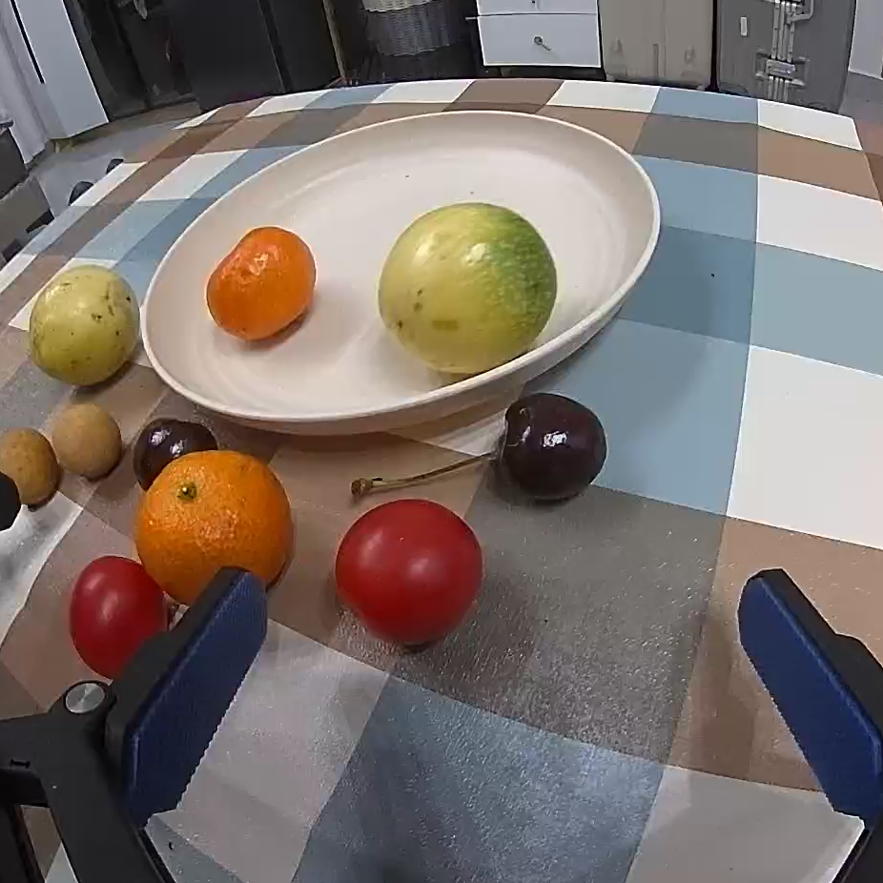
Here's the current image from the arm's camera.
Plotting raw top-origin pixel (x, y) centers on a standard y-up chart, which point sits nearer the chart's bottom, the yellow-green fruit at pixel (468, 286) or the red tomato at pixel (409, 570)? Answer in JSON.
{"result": "the yellow-green fruit"}

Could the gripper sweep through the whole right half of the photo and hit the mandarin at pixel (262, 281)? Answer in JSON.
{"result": "no"}

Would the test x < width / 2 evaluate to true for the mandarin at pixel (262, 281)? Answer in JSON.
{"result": "yes"}

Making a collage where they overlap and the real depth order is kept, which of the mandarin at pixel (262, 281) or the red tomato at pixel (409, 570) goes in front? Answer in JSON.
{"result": "the red tomato"}

